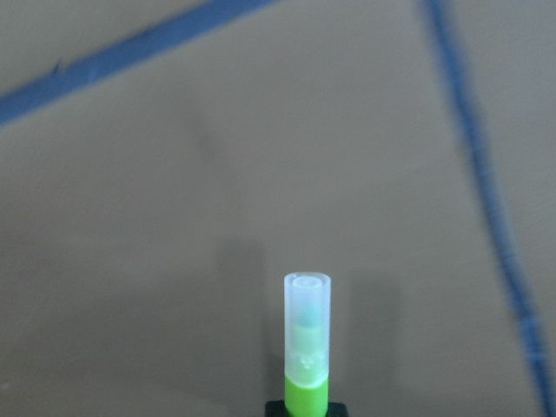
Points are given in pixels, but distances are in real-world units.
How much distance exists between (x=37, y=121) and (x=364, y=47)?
16.1cm

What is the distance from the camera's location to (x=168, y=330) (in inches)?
8.10

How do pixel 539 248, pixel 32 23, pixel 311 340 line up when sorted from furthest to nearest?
pixel 539 248 > pixel 32 23 > pixel 311 340

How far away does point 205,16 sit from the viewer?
0.626 ft

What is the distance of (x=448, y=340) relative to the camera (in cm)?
21.6

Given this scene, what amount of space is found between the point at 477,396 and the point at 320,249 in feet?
0.396

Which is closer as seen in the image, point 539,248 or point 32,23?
point 32,23

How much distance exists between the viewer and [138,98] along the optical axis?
0.634 ft

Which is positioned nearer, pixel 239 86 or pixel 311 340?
pixel 311 340

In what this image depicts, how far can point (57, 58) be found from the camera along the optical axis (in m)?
0.189

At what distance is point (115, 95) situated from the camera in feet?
0.631

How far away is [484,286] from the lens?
214mm

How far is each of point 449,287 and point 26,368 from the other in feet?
0.726

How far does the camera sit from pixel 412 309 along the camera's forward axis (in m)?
0.213

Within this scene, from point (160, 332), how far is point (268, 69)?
0.142m

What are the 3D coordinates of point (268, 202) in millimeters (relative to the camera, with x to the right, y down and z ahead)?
(-5, -4, 202)

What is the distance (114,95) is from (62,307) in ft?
0.354

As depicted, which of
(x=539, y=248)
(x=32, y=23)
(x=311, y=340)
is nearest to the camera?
(x=311, y=340)

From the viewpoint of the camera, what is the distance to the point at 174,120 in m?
0.195

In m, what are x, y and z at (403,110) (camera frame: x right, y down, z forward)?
(0.062, -0.050, 0.202)

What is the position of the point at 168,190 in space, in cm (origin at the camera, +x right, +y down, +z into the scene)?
(-5.4, -1.0, 19.9)

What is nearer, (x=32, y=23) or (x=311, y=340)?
(x=311, y=340)

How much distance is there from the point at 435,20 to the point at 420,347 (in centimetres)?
16.7
